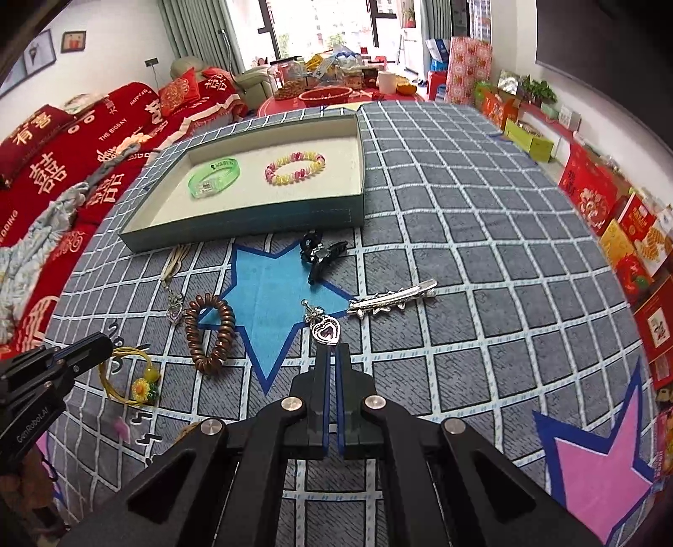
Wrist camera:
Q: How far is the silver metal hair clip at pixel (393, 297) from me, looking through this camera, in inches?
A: The silver metal hair clip at pixel (393, 297) sits about 6.7 inches away.
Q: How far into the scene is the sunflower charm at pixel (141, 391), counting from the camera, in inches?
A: The sunflower charm at pixel (141, 391) sits about 5.7 inches away.
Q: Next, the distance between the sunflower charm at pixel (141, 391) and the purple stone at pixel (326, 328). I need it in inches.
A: Around 5.9 inches.
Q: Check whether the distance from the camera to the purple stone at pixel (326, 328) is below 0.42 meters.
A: Yes.
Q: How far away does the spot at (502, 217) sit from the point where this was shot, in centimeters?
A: Approximately 20.5 centimeters.
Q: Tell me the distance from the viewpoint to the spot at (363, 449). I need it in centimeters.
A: It's 6.1 centimeters away.
